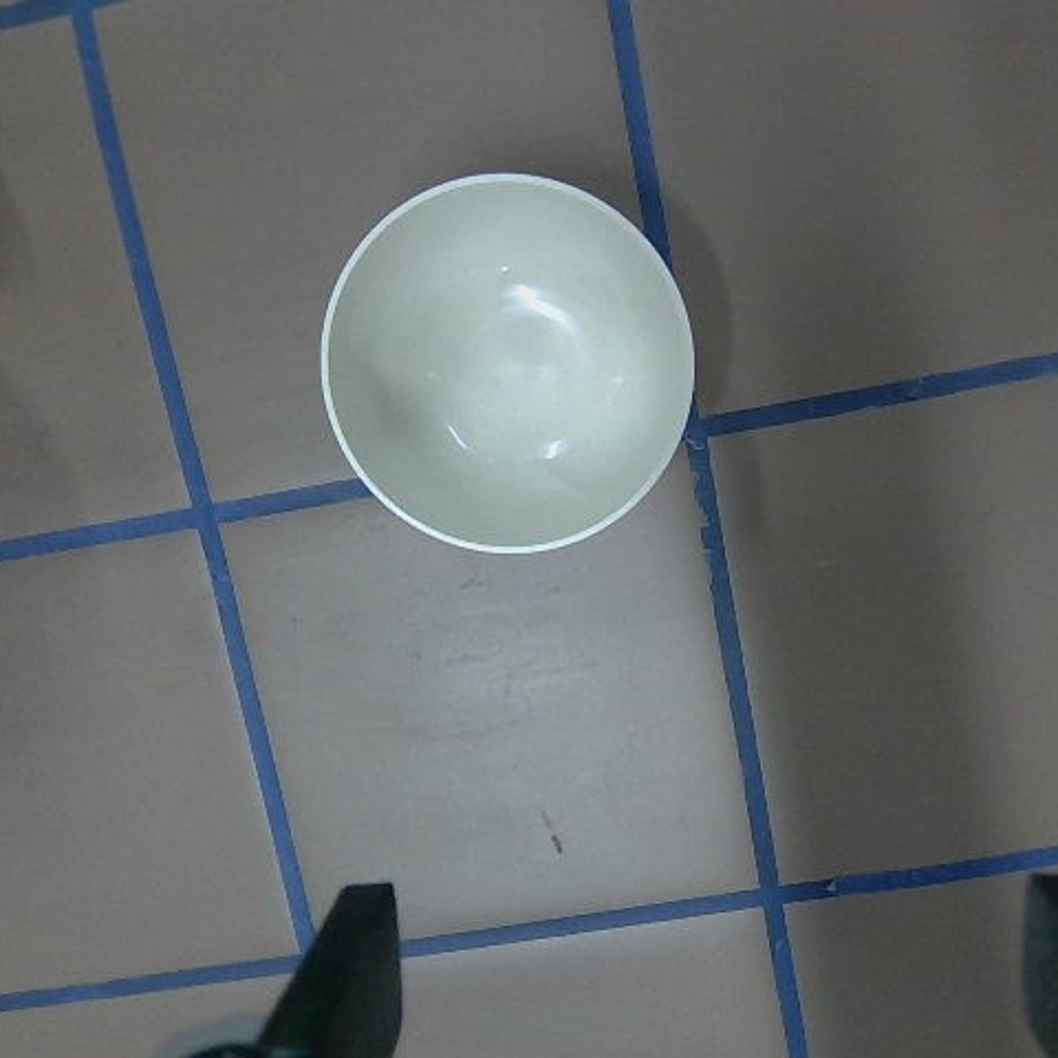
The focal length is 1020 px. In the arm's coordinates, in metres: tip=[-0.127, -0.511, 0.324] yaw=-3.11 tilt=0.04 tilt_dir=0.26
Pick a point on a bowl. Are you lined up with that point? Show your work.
Bowl: pixel (510, 340)
Spot straight below the gripper: (682, 568)
Offset right in the image ≈ -0.078 m
Offset up in the image ≈ 0.110 m
Image right, in the arm's axes = (cos(yaw), sin(yaw)) = (cos(-3.11), sin(-3.11)) = (-1.000, -0.032)
Image up, in the arm's axes = (-sin(yaw), cos(yaw)) = (0.032, -1.000)
Move = offset right × image right + offset up × image up = -0.078 × (-1.000, -0.032) + 0.110 × (0.032, -1.000) = (0.082, -0.108) m
Target = tip + move = (-0.127, -0.511) + (0.082, -0.108) = (-0.045, -0.619) m
Distance to move = √(0.082² + (-0.108)²) = 0.136 m
Lined up (within 0.02 m)? 0.136 ≥ 0.02, so no
